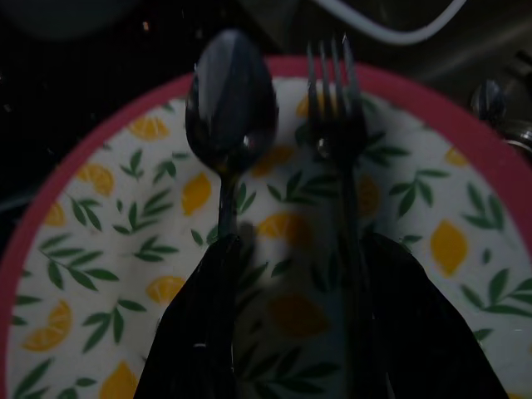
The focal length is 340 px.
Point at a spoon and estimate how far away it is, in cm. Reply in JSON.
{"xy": [231, 103], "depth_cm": 15.4}
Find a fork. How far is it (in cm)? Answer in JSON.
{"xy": [338, 133], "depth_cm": 15.5}
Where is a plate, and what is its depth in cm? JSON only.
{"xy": [113, 234], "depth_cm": 14.8}
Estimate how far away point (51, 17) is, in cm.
20.4
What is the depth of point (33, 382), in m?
0.122
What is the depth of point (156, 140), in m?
0.163
